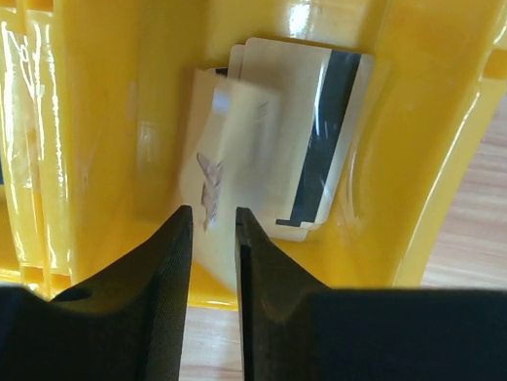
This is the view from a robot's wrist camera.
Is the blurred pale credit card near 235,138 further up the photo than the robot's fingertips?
yes
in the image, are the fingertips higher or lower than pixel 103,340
higher
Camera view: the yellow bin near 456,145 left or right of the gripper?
right
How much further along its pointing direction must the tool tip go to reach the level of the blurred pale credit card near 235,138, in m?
0.035 m
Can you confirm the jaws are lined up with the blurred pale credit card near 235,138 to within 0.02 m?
yes
